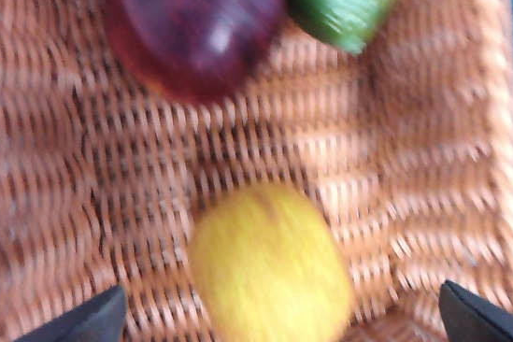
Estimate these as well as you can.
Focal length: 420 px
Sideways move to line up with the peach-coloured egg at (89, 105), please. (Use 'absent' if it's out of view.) absent
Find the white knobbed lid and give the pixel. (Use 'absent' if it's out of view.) absent
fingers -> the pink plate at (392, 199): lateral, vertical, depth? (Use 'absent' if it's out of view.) absent
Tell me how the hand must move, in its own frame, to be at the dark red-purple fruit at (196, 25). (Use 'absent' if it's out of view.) 2.8cm left, 7.3cm up, 3.5cm forward
